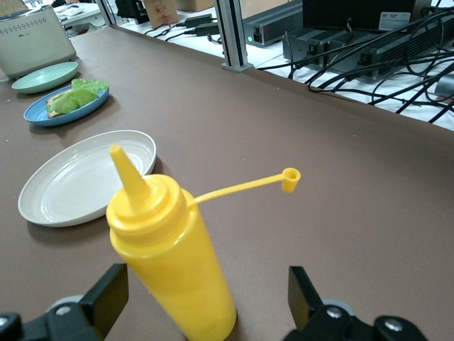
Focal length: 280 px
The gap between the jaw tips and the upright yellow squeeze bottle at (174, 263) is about 0.04 m.
